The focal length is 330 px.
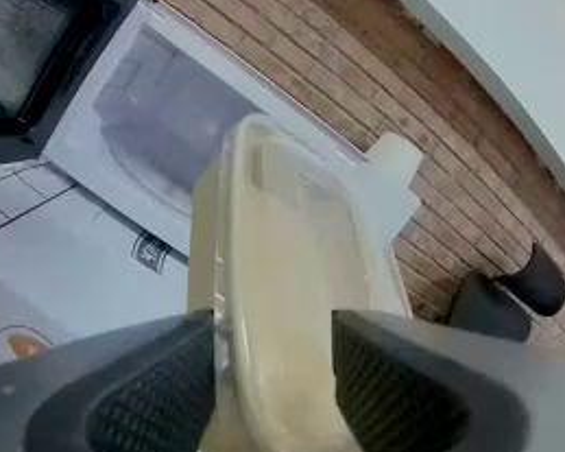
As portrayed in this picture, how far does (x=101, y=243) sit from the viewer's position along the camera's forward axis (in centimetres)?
34.9

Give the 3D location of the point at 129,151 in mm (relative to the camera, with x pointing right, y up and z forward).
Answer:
(-231, 106, 457)

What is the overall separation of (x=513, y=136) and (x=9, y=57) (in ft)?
4.086

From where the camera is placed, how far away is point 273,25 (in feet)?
2.347

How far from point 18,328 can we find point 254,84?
340mm

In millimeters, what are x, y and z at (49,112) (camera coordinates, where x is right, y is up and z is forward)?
(-258, 115, 297)

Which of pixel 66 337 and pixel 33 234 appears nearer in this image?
pixel 66 337

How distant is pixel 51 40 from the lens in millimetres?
237

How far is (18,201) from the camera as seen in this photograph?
286mm

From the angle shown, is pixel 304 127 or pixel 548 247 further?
pixel 548 247

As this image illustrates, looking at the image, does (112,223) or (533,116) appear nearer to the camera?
(112,223)

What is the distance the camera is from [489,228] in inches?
41.39

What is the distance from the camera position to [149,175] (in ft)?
1.456

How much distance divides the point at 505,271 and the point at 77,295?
4.420 feet

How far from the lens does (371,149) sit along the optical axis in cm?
78.1

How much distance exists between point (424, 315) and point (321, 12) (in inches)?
40.42

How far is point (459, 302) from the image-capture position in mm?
970
